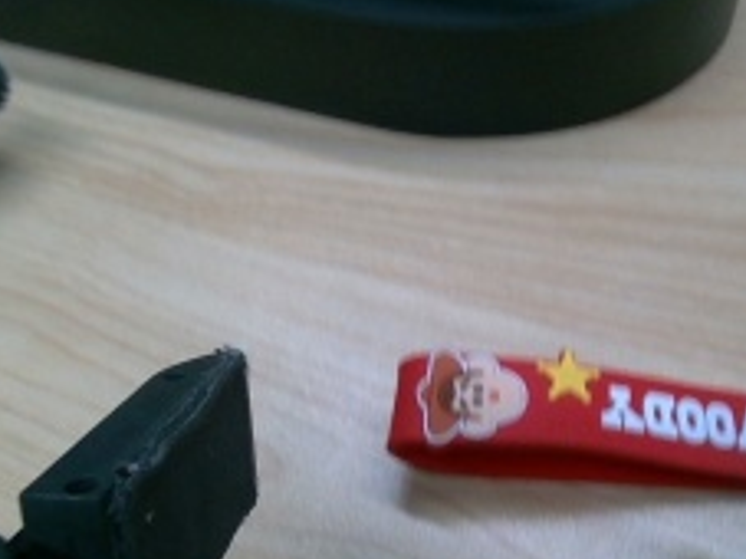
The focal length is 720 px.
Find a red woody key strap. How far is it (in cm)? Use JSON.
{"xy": [563, 419], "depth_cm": 11.4}
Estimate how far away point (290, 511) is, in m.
0.121
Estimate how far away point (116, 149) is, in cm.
18.4
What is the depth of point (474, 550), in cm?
11.6
